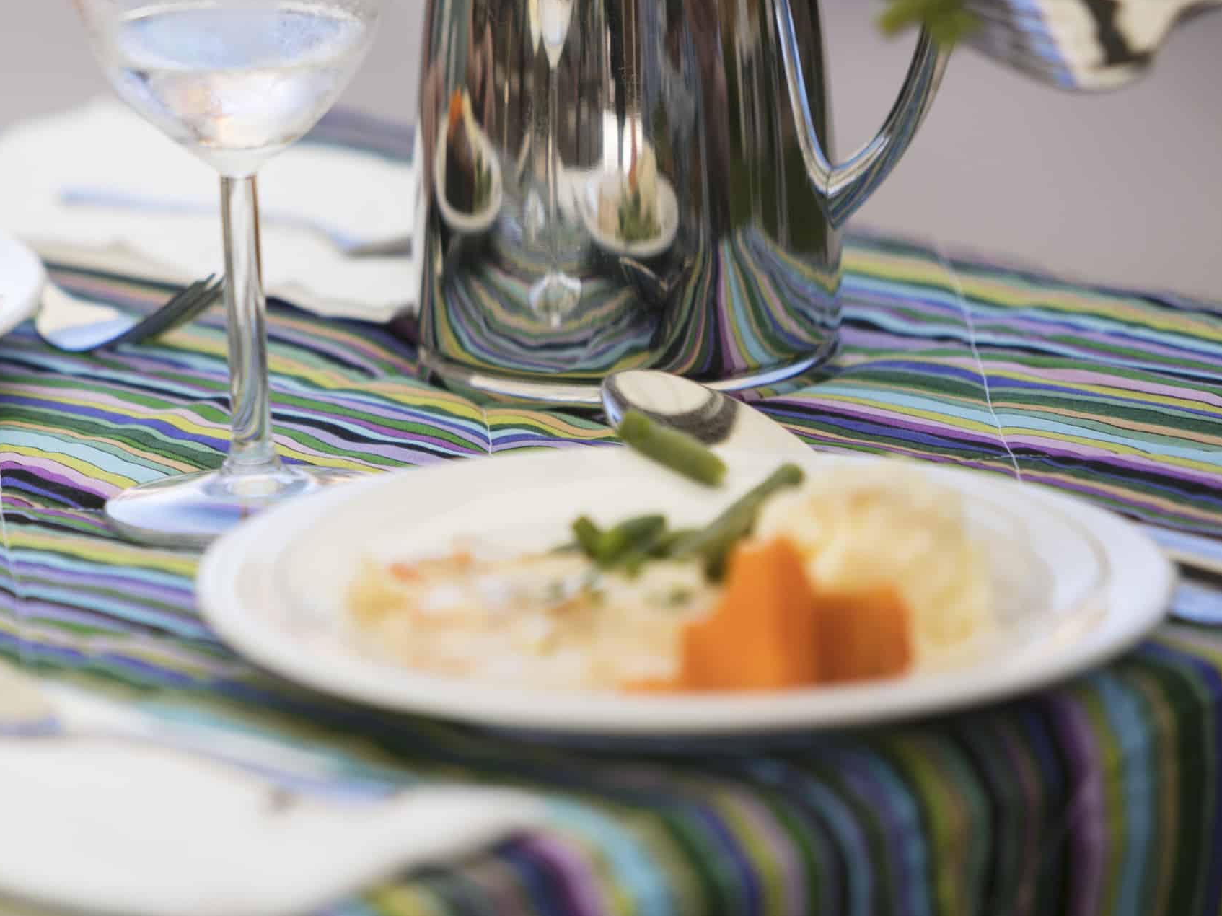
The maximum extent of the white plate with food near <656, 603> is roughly 21.6 centimetres.
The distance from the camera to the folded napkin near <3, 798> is 67.4 centimetres.
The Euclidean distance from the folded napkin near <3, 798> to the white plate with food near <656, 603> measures 15.9 centimetres.
